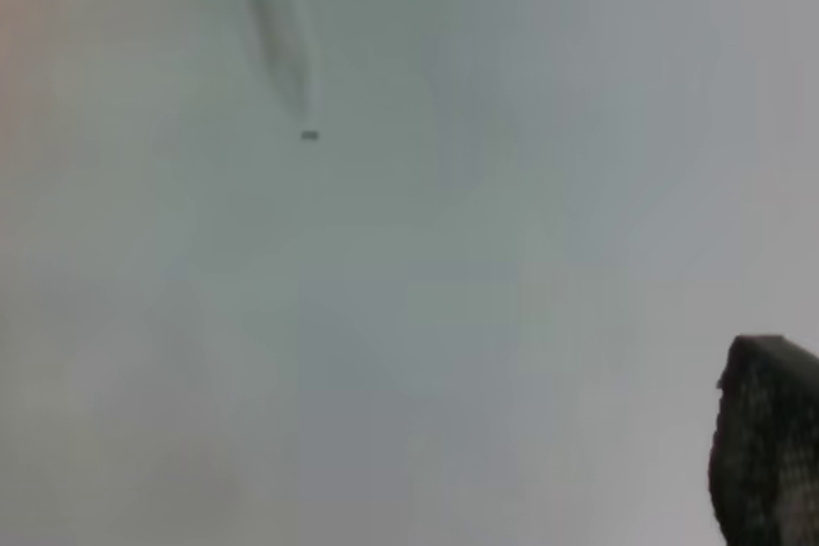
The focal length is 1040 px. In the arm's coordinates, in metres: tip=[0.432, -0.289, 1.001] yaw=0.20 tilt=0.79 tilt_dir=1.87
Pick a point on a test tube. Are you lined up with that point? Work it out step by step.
Test tube: at (272, 6)
Spot straight below the gripper: (385, 531)
Gap right in the image ≈ -0.041 m
Gap up in the image ≈ 0.220 m
Image right, in the arm's axes = (cos(yaw), sin(yaw)) = (cos(0.20), sin(0.20)) = (0.980, 0.199)
Image up, in the arm's axes = (-sin(yaw), cos(yaw)) = (-0.199, 0.980)
Move = gap right · image right + gap up · image up = -0.041 · (0.980, 0.199) + 0.220 · (-0.199, 0.980) = (-0.084, 0.207) m
Goal = tip + move = (0.432, -0.289) + (-0.084, 0.207) = (0.348, -0.082) m
Distance to move = √((-0.084)² + 0.207²) = 0.223 m
Lined up (within 0.02 m)? 0.223 ≥ 0.02, so no
